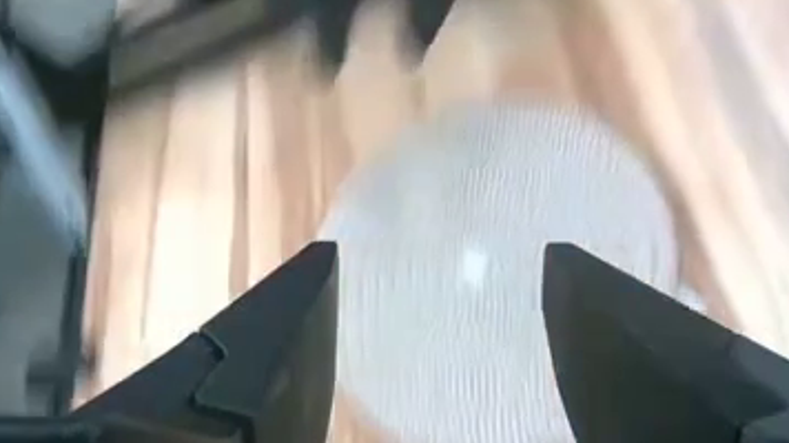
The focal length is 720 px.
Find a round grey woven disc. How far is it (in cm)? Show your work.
Position in the image: (506, 178)
Opposite edges: (385, 432), (586, 116)
Size in pixels = sqrt((586 - 385)**2 + (432 - 116)**2) = 375 px
Real size ~ 19.5 cm
Distance from the camera = focal length * real size / size in pixels = 720 * 19.5 / 375 = 37.4 cm
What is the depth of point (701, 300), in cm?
32.7
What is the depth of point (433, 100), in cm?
45.0
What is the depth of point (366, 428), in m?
0.374
